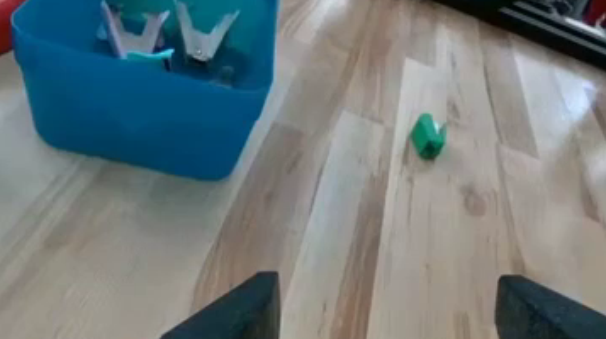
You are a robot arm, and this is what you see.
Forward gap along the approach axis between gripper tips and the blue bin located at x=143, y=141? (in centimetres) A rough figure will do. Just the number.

19

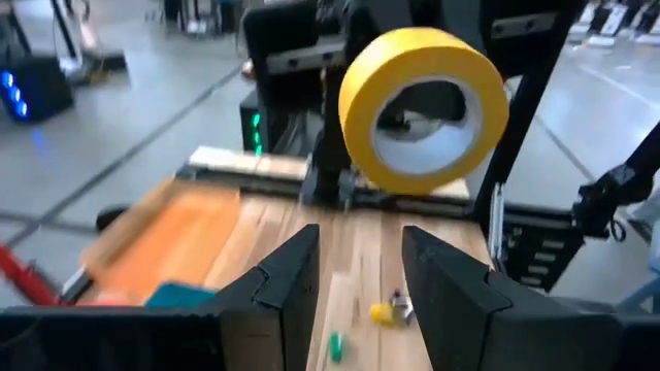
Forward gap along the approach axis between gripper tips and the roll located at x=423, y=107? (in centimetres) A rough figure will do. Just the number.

7

